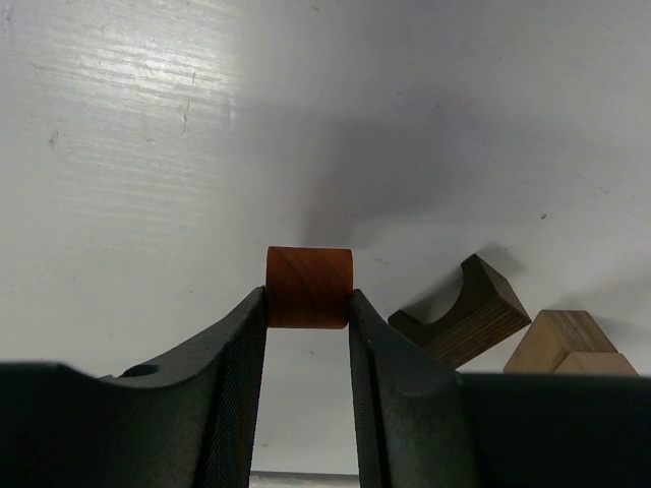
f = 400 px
The z-distance from the camera to the bench seen at [122, 153] is 15.2 centimeters.
The z-distance from the camera to the little reddish-brown block seen at [309, 272] is 13.9 centimeters.
The z-distance from the camera to the spot at pixel [215, 134] is 14.9 centimeters.
The z-distance from the camera to the spot at pixel [487, 149] is 16.0 centimeters.
The z-distance from the camera to the spot at pixel [414, 260] is 19.4 centimeters.
